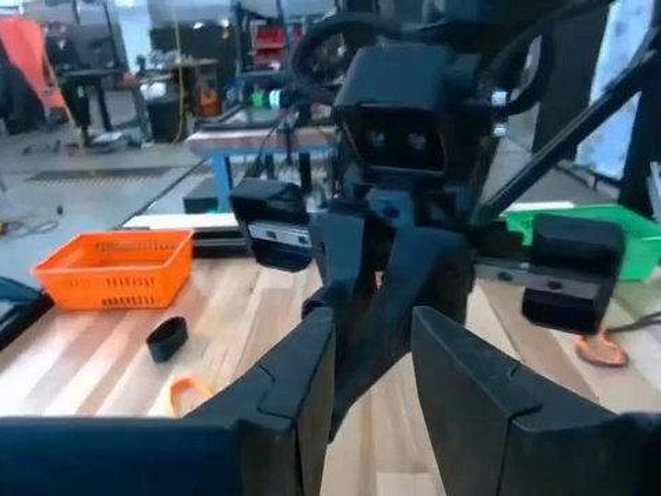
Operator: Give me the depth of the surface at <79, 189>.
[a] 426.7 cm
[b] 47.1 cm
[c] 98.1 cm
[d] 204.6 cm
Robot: a
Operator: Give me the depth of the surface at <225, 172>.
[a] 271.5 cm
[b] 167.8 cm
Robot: b
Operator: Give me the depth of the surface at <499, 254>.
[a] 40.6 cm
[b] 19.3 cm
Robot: b
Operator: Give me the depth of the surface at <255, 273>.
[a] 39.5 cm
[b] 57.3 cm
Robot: b
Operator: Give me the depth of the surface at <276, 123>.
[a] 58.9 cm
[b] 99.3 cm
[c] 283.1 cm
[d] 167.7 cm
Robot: d
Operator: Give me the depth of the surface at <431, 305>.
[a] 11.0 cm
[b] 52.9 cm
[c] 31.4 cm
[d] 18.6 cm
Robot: d
